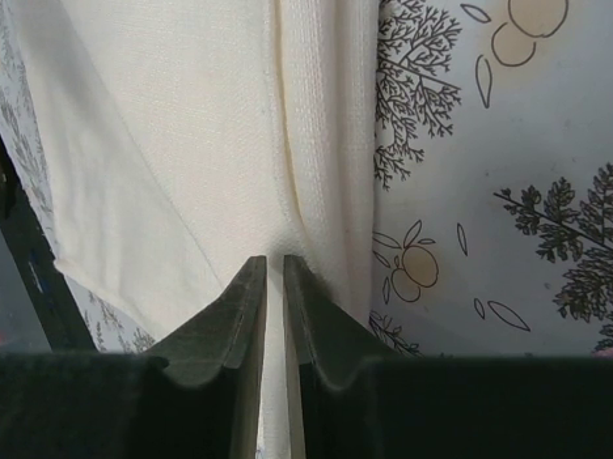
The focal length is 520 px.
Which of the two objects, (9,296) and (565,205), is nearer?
(565,205)

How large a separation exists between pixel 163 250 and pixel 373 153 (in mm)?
121

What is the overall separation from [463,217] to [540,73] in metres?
0.033

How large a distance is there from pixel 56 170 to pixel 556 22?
265 millimetres

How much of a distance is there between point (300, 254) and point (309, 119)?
0.041 meters

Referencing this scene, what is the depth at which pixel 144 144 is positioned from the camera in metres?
0.192

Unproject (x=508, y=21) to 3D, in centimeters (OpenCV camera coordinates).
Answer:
(3.6, -3.7, 9.1)

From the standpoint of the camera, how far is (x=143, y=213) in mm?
216

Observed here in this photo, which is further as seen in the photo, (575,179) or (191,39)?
(191,39)

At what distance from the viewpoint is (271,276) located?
162 millimetres

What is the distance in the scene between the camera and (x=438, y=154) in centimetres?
11.0

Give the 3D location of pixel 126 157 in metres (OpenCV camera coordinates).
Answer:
(-0.077, -0.031, 0.213)

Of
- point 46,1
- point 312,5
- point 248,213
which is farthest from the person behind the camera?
point 46,1

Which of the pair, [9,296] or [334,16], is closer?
[334,16]

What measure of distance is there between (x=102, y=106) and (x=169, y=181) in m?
0.060

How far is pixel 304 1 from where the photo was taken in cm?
11.5

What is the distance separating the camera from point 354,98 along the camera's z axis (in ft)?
0.388

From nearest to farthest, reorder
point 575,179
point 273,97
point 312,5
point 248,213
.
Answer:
point 575,179 → point 312,5 → point 273,97 → point 248,213

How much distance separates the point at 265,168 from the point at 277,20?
0.134ft

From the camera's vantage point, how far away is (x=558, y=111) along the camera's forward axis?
90 mm

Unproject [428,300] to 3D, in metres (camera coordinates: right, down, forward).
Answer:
(0.029, 0.016, 0.124)

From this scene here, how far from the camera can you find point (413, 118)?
0.111m

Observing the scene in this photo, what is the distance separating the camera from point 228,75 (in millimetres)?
149
